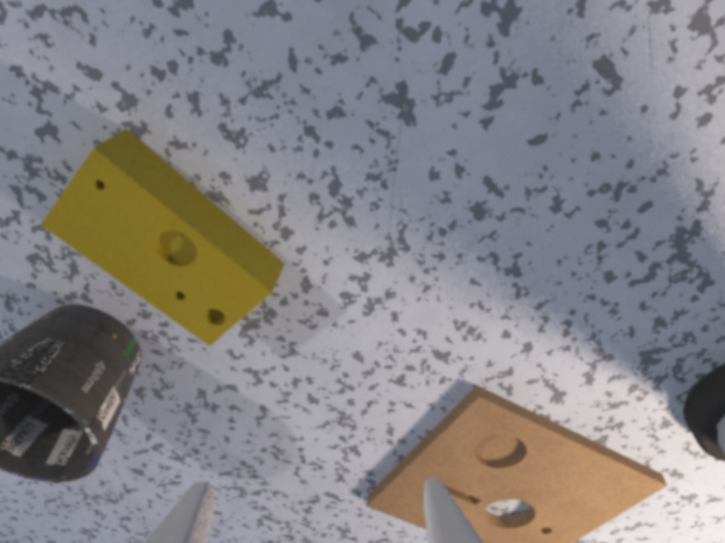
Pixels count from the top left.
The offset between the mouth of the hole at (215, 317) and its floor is 6 millimetres.
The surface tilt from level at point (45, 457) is 83°.
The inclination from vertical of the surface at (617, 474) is 90°.
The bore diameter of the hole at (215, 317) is 12 millimetres.
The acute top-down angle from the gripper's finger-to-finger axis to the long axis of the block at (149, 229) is 46°.
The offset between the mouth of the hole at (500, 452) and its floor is 6 millimetres.
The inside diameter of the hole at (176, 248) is 22 millimetres.
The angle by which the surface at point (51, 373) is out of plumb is 7°.
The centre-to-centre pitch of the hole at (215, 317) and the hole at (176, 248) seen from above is 46 millimetres.
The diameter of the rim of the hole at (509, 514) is 41 millimetres.
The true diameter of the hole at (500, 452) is 38 millimetres.
